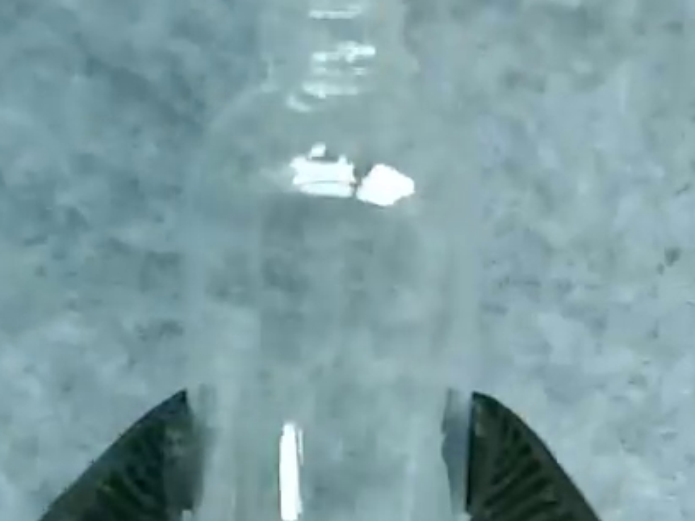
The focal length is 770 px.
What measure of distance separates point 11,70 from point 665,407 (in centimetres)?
12.9

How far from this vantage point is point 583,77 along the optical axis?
0.420 ft

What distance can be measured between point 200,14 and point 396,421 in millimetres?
74

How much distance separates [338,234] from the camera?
0.400 ft

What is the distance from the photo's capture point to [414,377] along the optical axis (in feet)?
0.428

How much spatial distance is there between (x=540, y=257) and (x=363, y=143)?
0.040 meters

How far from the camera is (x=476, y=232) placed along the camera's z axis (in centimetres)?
13.3

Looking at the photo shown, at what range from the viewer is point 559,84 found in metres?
0.128

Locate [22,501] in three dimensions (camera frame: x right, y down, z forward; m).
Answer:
(-0.059, 0.044, 0.142)

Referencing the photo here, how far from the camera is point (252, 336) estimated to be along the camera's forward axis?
0.417 ft

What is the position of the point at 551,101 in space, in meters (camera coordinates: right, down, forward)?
(0.034, -0.027, 0.129)

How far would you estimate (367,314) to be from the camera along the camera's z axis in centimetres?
12.6

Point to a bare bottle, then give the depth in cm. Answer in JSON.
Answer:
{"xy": [322, 256], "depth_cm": 12.3}

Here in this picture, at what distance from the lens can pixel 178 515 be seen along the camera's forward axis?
0.320ft

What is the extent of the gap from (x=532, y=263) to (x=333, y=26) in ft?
0.174
